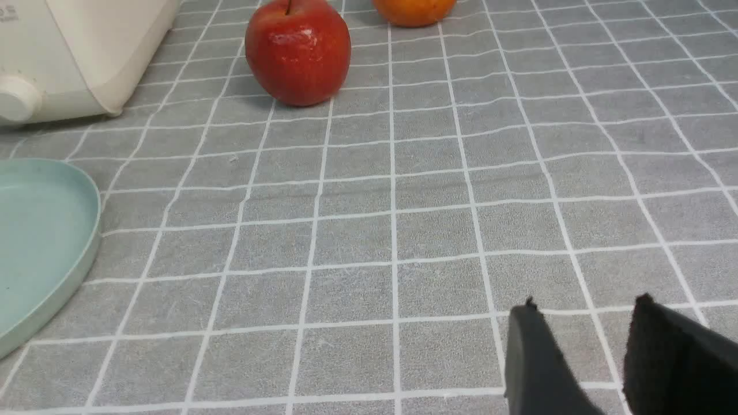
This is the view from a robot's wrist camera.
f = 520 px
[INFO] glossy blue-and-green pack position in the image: Not in this picture
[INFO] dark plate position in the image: No dark plate in this image
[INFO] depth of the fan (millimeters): Not visible
